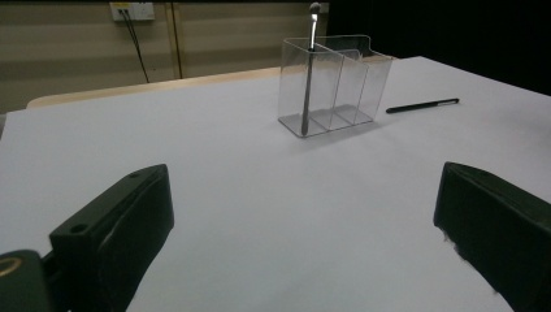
[request] Find the true width of the organizer near (x=347, y=68). Use a full sentence.
[reply] The organizer near (x=347, y=68) is roughly 13.2 centimeters across.
[request] How far back from the lens is the organizer near (x=347, y=68)? Use a full sentence.
[reply] The organizer near (x=347, y=68) lies at roughly 30.9 centimeters from the camera.
